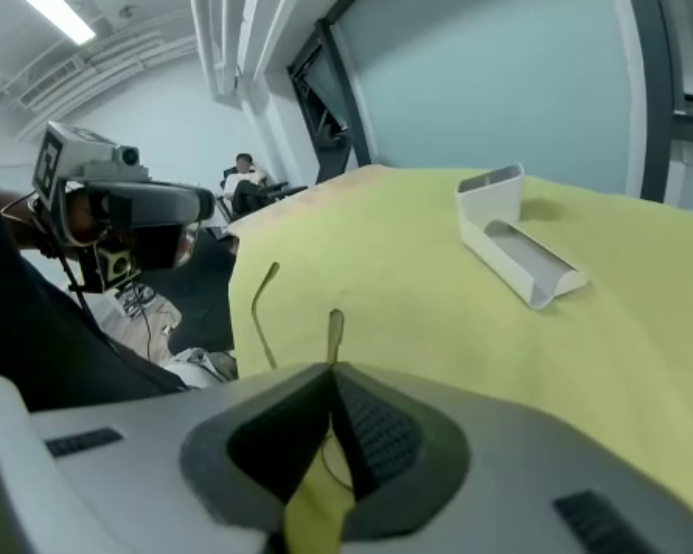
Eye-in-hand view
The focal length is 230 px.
If I'm looking through this camera, how far away is the spot at pixel (243, 283), in m? No need to be exact. Format: JSON
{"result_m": 0.5}
Tell me if the spot at pixel (286, 64) is nearer to the camera than 3 m. Format: JSON
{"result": true}
what depth is the spot at pixel (199, 124) at
(Unit: m) No need to be exact. Format: JSON
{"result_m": 2.3}
Tell me how far into the scene the spot at pixel (224, 115) sits, measured from the camera. (Unit: m) No need to be exact. Format: JSON
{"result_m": 2.4}
whats closer to the camera the spot at pixel (208, 112) or the spot at pixel (358, 256)
Format: JSON
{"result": "spot at pixel (358, 256)"}
Work out how far the spot at pixel (398, 138) is from the camera's viewpoint. (Unit: m) No need to be exact. Format: JSON
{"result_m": 1.4}
distance the spot at pixel (199, 124) and the spot at pixel (398, 138)
(Unit: m) No need to be exact. Format: JSON
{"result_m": 2.6}
How much is the distance from the spot at pixel (358, 256) to the spot at pixel (224, 115), in m? No need to be exact. Format: JSON
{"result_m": 3.3}
